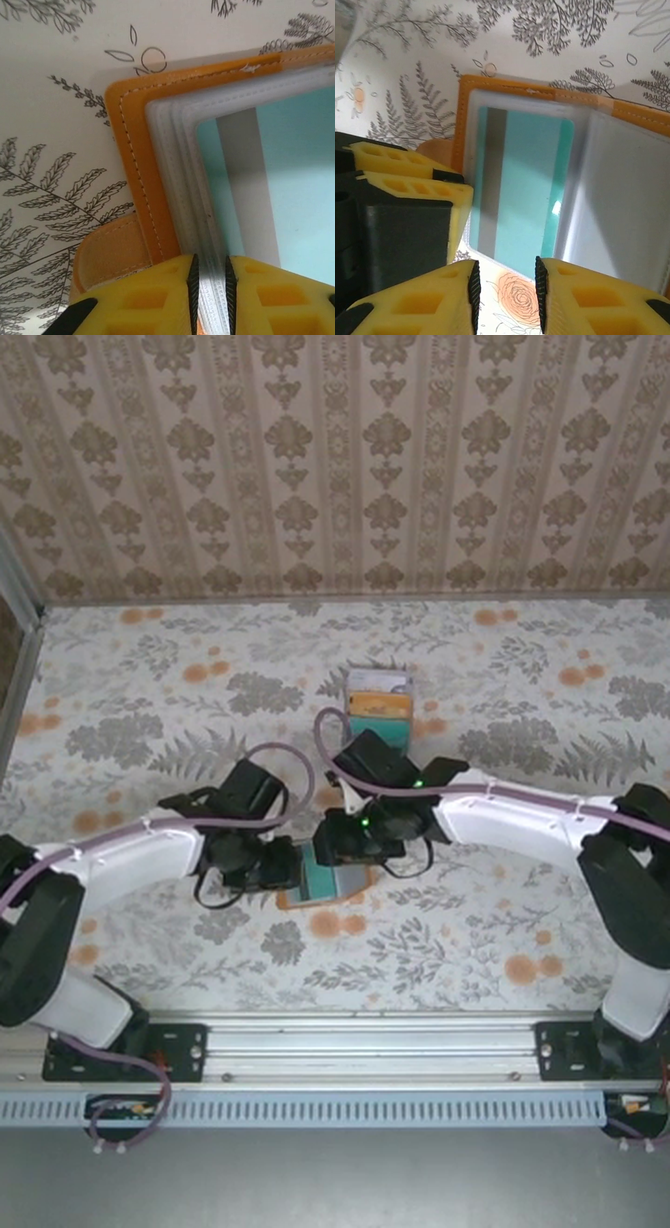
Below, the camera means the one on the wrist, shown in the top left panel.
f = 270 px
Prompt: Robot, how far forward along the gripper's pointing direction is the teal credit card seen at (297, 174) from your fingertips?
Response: 0.4 in.

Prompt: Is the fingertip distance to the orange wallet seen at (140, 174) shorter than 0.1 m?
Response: Yep.

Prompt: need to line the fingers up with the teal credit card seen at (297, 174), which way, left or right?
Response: Right.

